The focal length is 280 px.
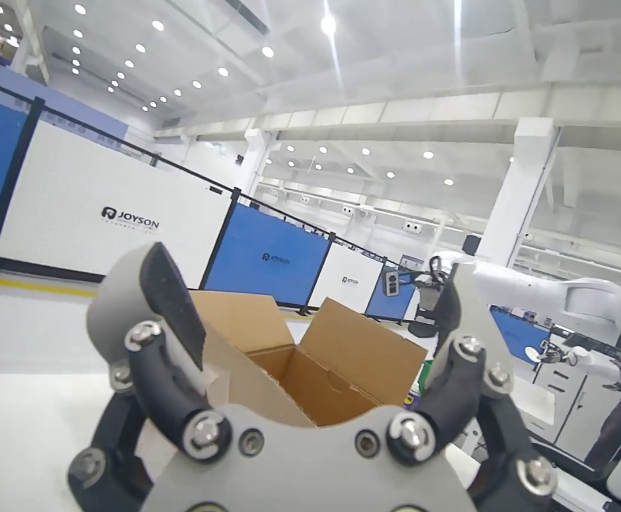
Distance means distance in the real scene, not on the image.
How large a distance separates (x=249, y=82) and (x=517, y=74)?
9.026m

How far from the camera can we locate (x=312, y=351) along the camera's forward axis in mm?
565

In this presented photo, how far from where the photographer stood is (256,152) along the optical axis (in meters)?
11.934

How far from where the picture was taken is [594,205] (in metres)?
8.073

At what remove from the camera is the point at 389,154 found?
1016.3 centimetres

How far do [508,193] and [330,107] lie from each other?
6.693m

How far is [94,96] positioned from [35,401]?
51.595 feet

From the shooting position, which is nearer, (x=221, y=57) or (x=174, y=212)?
(x=174, y=212)

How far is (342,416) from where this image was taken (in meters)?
0.502

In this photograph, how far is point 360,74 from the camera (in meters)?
8.744

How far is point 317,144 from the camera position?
1154.8 centimetres

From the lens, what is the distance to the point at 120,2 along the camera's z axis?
332.79 inches

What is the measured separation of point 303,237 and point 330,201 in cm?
842.1

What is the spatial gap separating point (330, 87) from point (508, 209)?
23.064ft

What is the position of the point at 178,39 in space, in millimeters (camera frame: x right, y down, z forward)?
(-4829, -7893, 9462)

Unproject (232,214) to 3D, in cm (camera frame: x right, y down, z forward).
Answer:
(-74.0, -40.0, 263.3)

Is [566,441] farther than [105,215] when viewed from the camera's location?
Yes

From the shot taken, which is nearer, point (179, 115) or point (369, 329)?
point (369, 329)

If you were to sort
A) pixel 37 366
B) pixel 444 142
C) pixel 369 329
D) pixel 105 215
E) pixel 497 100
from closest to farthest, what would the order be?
pixel 369 329 → pixel 37 366 → pixel 105 215 → pixel 497 100 → pixel 444 142

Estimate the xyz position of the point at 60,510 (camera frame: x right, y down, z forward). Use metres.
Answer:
(-0.280, 0.286, 0.280)

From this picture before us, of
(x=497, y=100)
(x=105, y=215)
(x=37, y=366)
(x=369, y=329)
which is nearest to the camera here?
(x=369, y=329)

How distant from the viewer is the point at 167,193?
2.221m

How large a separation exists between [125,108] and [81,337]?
47.756 ft
